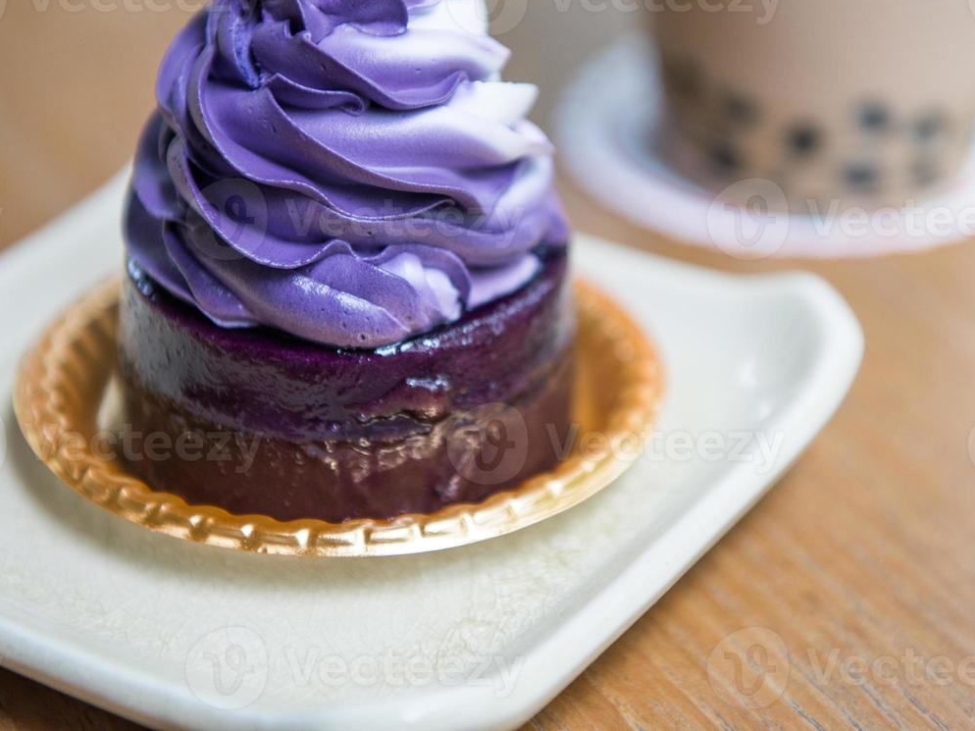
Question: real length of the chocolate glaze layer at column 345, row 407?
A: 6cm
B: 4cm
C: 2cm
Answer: A

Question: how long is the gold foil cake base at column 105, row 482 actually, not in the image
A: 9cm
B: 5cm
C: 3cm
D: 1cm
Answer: A

